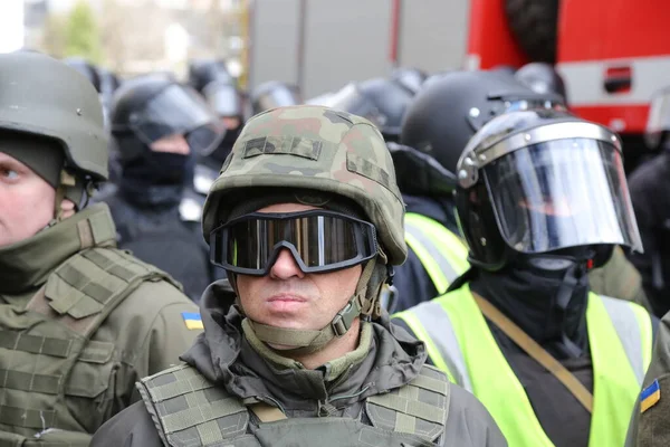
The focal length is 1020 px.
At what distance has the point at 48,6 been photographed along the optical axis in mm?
71188

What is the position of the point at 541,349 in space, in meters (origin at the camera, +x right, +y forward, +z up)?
(0.65, 3.20, -0.39)

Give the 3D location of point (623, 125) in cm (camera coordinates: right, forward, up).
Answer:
(217, 763, 73)

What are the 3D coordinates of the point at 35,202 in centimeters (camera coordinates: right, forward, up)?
(-94, 319, 6)

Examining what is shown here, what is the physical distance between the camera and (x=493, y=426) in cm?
243

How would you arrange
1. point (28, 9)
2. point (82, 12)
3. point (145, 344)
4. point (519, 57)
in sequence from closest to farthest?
point (145, 344)
point (519, 57)
point (82, 12)
point (28, 9)

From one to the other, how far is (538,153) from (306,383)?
1479 mm

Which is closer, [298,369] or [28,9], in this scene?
[298,369]

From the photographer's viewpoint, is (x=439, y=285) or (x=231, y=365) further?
(x=439, y=285)

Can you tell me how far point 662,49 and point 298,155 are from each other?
544 cm

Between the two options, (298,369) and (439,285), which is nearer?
(298,369)

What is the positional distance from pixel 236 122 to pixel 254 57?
10.8 feet

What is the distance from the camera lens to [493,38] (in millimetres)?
9109

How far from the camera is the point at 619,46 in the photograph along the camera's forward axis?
7527 millimetres

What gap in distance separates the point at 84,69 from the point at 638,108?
5.51 m

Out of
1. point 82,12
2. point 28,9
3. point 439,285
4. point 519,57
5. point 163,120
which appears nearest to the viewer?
point 439,285

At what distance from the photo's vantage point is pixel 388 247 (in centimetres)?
251

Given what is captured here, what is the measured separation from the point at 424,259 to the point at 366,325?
1.63 m

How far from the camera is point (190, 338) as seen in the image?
3033 millimetres

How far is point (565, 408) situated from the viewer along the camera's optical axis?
9.98 feet

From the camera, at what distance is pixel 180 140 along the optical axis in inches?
242

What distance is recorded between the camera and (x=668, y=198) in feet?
22.4

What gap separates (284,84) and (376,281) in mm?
10828
